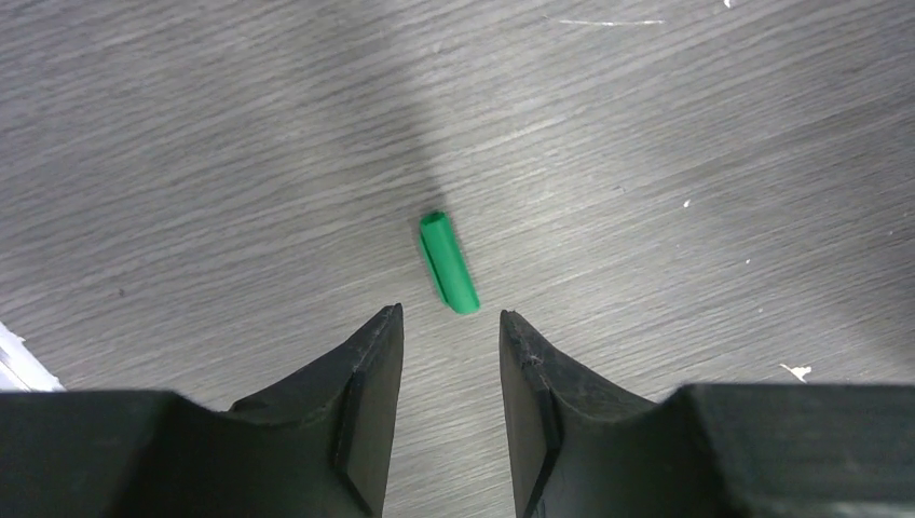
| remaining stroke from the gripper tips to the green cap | 3.1 cm |
